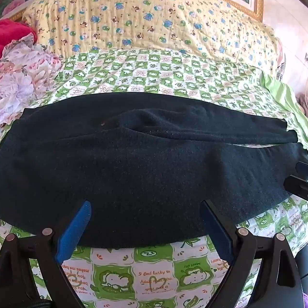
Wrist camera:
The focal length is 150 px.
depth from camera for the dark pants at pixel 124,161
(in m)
approx. 0.186 meters
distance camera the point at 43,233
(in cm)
approx. 5.7 centimeters
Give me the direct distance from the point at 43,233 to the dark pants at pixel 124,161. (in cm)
approx. 13.6 centimeters
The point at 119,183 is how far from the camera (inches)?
approx. 6.6 inches
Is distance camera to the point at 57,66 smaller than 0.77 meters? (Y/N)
Y
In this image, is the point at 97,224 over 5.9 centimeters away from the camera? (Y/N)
Y
